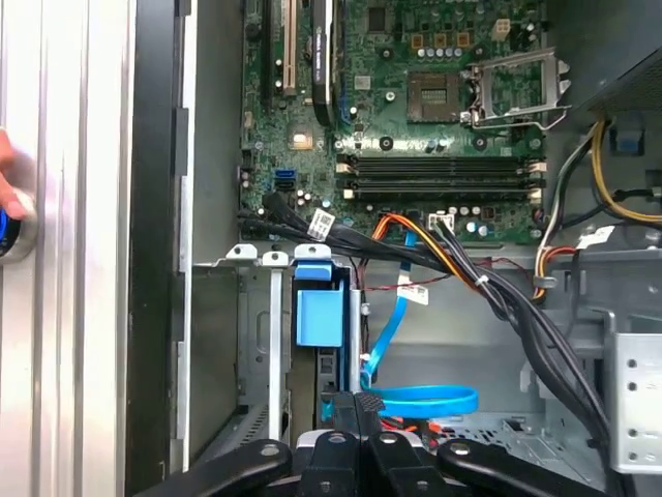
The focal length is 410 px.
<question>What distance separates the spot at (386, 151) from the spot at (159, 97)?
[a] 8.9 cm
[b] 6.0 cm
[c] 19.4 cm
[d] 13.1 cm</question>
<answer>c</answer>
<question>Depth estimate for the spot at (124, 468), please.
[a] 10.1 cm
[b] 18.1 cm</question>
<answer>b</answer>
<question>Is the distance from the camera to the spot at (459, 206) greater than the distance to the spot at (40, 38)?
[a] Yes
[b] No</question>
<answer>b</answer>
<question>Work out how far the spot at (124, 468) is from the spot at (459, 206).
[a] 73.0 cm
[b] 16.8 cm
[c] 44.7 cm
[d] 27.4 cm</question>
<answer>d</answer>
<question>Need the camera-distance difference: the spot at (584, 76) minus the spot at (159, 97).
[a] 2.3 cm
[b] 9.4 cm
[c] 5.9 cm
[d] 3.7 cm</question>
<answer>b</answer>
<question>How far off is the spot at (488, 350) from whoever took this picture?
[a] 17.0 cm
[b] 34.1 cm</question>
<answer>b</answer>
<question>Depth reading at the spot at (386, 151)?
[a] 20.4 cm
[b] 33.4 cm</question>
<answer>b</answer>
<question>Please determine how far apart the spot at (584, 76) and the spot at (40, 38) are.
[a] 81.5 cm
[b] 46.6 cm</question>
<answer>b</answer>
